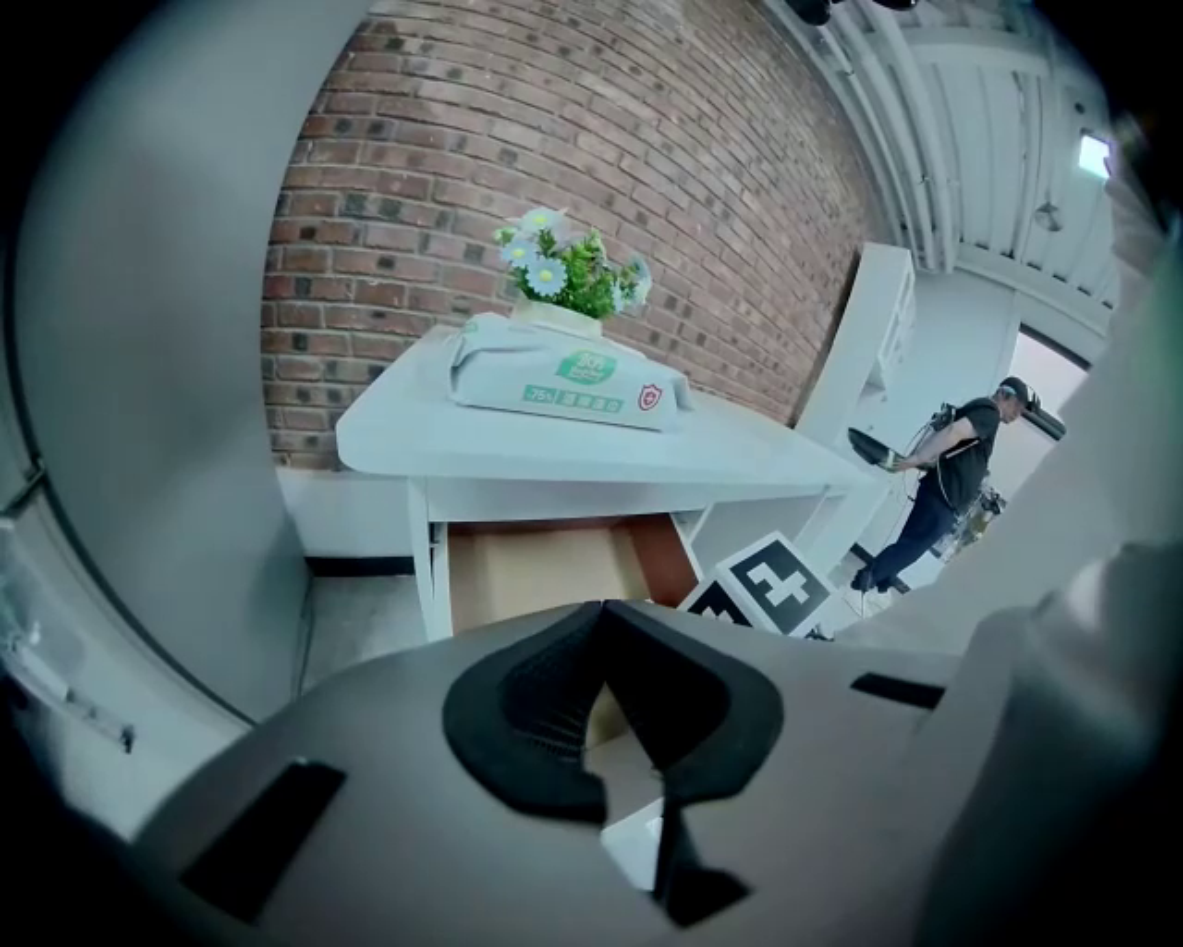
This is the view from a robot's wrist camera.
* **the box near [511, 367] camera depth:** 142 mm.
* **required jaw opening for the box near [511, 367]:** 48 mm.
